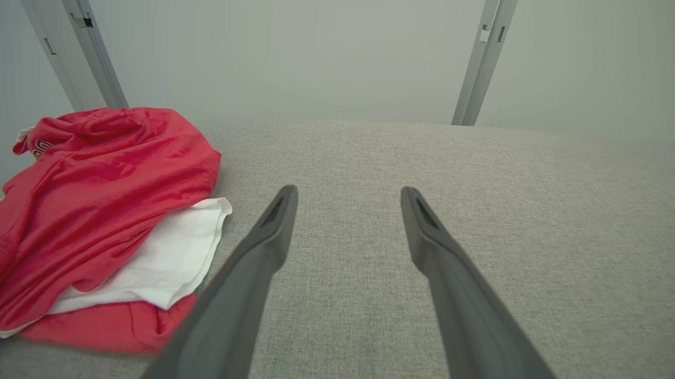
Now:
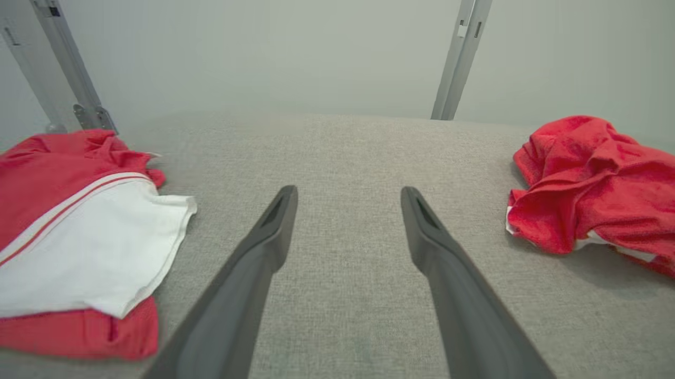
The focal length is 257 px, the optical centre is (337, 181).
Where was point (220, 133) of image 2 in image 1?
[248, 139]
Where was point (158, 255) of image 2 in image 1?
[197, 257]
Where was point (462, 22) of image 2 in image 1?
[484, 27]
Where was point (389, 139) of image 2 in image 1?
[415, 145]
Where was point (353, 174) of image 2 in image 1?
[382, 180]
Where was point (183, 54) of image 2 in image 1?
[208, 62]
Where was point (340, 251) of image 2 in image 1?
[373, 257]
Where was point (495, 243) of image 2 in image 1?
[531, 252]
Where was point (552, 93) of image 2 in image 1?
[579, 98]
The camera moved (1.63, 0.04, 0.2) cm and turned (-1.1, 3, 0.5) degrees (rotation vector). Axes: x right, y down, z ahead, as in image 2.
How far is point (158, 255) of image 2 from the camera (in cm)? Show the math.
Match in image 1: (197, 257)
Lens distortion: small
Corrected for the turn = (197, 257) rotated by (1.1, -3, -0.5) degrees = (181, 255)
Parallax in x = 181 - 158 = 23 px
Pixels from centre = 181 - 337 = -156 px
Depth = (focal length * move right - pixels from centre * move ahead) / parallax = (257 * 1.63 - (-156) * 0.2) / 23 = (418.91 - (-31.2)) / 23 = 450.11 / 23 = 19.6 cm
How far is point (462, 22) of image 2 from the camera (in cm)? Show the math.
Match in image 1: (484, 27)
Lens distortion: small
Corrected for the turn = (484, 27) rotated by (1.1, -3, -0.5) degrees = (467, 23)
Parallax in x = 467 - 462 = 5 px, too small to triangulate
Depth by eye ≈ 61.1 cm
